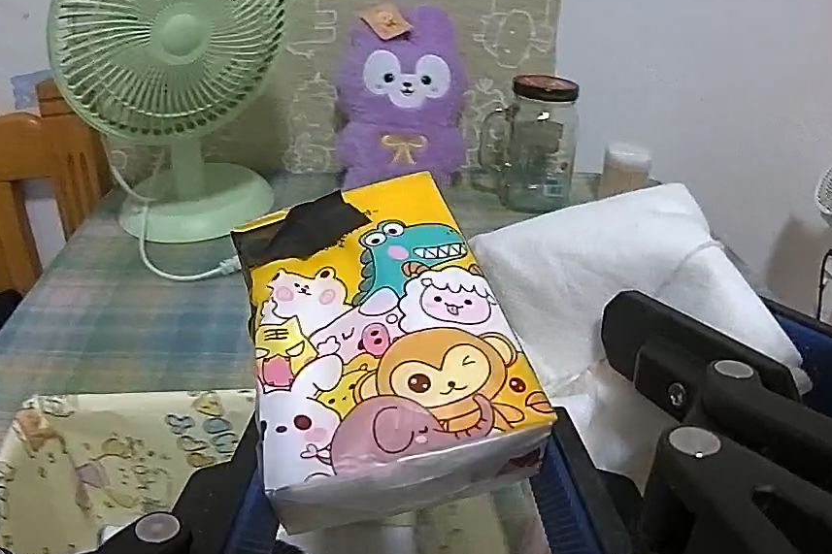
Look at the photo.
Q: Counting objects from the left edge of the photo, would the purple plush toy be counted before the green fan?
A: no
Q: Assuming the yellow cartoon tissue pack and the purple plush toy were identical in real size, which would cover fewer pixels, the yellow cartoon tissue pack or the purple plush toy?
A: the purple plush toy
Q: In the camera image, which one lacks the other on its right side: the purple plush toy or the green fan?
A: the purple plush toy
Q: If the purple plush toy were moved to exactly where the yellow cartoon tissue pack is, would it look smaller in the photo?
A: no
Q: Working up from the photo's lower edge, would the green fan be met later than the yellow cartoon tissue pack?
A: yes
Q: Turn the image a quarter turn anticlockwise: which of the green fan or the yellow cartoon tissue pack is then nearer the right-hand edge?
A: the yellow cartoon tissue pack
